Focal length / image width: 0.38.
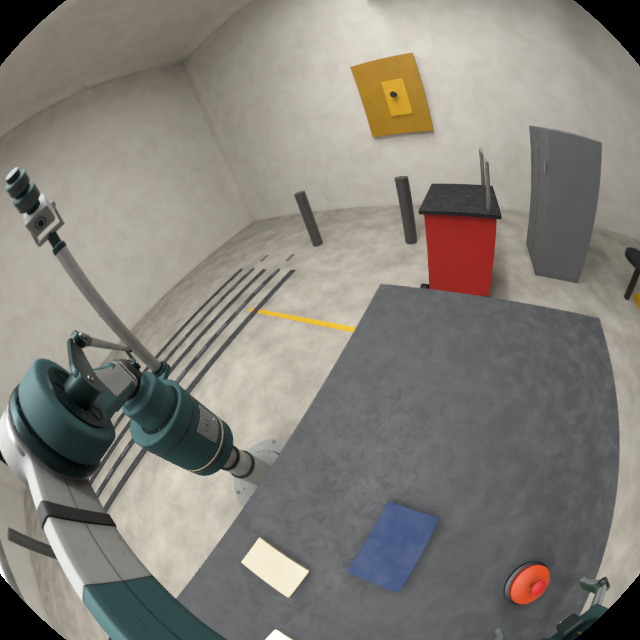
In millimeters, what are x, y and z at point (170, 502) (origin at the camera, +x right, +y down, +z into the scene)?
(-1183, 1444, 1313)

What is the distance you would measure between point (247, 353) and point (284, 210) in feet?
13.688

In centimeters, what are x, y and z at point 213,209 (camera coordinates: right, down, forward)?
(-249.0, -258.4, 499.4)

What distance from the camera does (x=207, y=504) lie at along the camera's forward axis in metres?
1.278

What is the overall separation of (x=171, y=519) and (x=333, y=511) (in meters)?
1.737

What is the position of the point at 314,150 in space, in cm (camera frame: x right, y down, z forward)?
(-10.3, -317.5, 386.0)

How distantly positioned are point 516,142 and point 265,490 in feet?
14.657

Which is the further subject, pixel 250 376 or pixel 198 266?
pixel 198 266

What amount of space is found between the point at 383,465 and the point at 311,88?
4.928 meters

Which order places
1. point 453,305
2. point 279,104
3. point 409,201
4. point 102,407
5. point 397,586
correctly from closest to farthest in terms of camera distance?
point 102,407, point 397,586, point 453,305, point 409,201, point 279,104

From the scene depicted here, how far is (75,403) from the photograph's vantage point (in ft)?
0.465

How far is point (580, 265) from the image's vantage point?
54.86 inches

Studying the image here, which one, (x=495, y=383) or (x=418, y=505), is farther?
(x=495, y=383)

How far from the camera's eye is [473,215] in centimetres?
128.1

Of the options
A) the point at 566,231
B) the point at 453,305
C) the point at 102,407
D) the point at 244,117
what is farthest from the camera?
the point at 244,117

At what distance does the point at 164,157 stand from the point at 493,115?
594.2 cm

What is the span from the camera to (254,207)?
568.8cm

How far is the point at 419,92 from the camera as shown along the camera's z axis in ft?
7.323

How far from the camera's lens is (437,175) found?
3165 millimetres

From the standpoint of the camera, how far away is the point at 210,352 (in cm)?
251.2

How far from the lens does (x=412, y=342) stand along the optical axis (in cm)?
78.0

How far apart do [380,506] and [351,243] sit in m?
3.240
